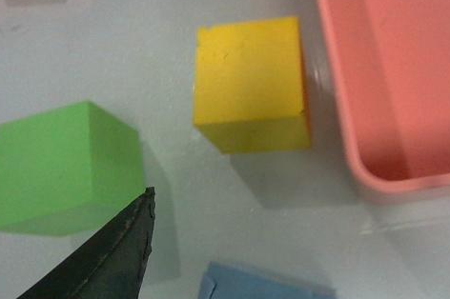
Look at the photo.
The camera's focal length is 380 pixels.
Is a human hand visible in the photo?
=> No, there is no human hand in view.
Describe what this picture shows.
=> A green cube, a yellow cube, part of a pink bin and the edge of a blue object sit on a pale grey surface, with a dark gripper finger at the lower left.
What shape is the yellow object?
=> A cube
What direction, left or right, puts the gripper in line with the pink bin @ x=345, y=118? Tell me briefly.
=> Right, as far as I can tell.
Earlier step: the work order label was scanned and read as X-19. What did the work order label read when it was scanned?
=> The work order label read X-19.
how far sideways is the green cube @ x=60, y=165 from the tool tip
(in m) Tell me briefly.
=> Should be 0.119 m left.
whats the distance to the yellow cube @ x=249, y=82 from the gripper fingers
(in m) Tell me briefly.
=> approx 0.115 m
